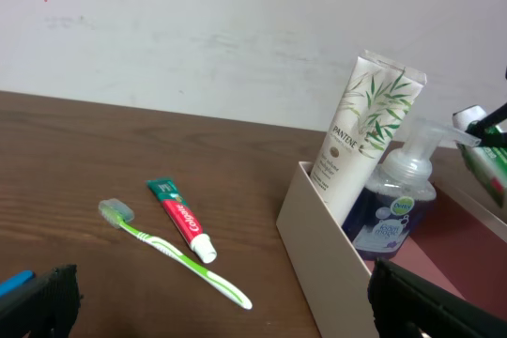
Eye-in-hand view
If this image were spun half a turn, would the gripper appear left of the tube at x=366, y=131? No
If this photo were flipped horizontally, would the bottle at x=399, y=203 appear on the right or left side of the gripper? Left
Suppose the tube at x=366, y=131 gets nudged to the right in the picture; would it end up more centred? No
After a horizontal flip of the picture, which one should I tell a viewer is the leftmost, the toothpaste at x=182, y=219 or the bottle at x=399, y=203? The bottle
